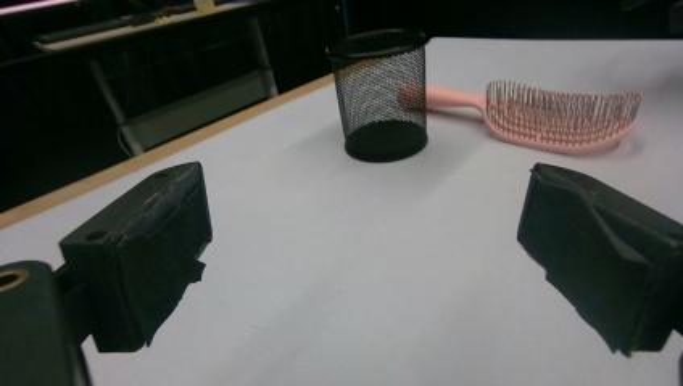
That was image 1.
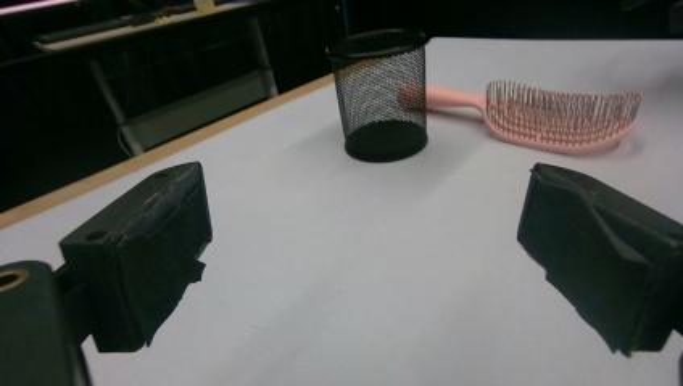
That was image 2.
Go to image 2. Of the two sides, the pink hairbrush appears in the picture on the right.
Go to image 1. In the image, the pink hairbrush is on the right.
